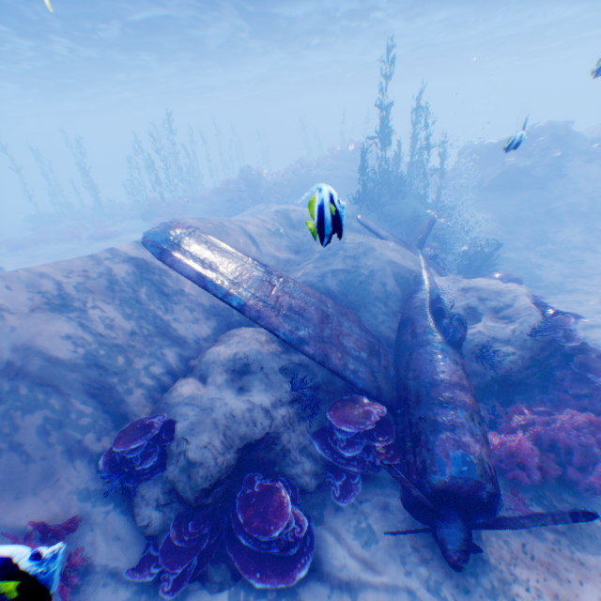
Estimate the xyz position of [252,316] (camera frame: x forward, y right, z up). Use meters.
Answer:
(5.73, -0.92, -0.31)

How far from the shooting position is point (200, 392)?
5988 millimetres

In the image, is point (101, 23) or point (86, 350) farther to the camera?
point (101, 23)

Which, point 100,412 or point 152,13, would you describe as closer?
point 100,412

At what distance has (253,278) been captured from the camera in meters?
6.59

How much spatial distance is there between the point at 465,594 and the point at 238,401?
444 centimetres

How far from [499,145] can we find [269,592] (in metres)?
26.7

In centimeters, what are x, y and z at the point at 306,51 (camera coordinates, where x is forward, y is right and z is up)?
(2917, 59, 2420)

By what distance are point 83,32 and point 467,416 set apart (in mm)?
29650

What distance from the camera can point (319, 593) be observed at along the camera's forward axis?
171 inches

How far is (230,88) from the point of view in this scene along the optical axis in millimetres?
43781

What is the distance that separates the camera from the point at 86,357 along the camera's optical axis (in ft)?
19.3

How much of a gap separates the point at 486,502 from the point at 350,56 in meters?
41.4

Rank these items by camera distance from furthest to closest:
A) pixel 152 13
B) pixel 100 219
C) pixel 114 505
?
1. pixel 100 219
2. pixel 152 13
3. pixel 114 505

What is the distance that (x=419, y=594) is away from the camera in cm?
432

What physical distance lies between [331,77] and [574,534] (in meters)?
52.9

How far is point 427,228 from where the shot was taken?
38.5 feet

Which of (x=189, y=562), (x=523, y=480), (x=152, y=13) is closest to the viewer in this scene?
(x=189, y=562)

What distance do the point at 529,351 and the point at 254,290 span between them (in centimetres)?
685

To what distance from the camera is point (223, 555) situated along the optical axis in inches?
185

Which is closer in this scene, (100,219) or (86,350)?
(86,350)

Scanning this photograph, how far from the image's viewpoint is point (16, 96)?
113 feet

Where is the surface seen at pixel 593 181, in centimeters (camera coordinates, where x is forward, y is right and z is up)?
(1709, 1669, 676)
